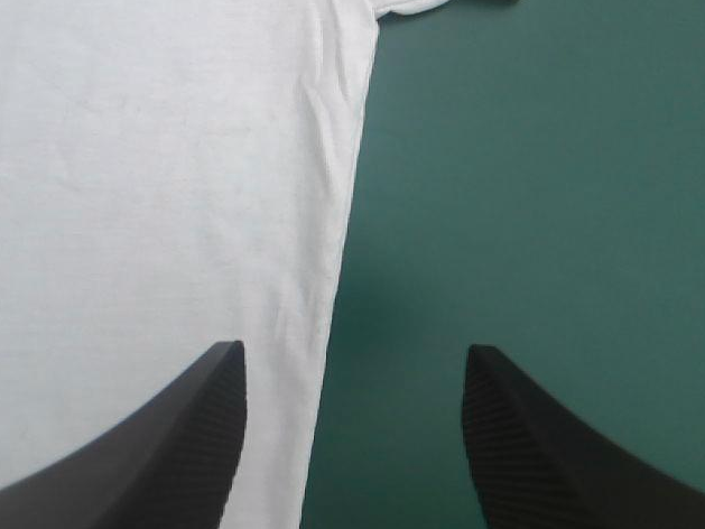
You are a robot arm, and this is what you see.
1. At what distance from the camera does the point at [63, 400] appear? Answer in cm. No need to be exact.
21 cm
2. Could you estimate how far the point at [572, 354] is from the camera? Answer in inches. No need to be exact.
9 in
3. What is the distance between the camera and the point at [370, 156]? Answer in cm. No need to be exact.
22 cm
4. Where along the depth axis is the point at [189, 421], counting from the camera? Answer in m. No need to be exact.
0.09 m
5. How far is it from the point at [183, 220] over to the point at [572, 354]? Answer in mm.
164 mm
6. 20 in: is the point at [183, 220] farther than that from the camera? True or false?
false
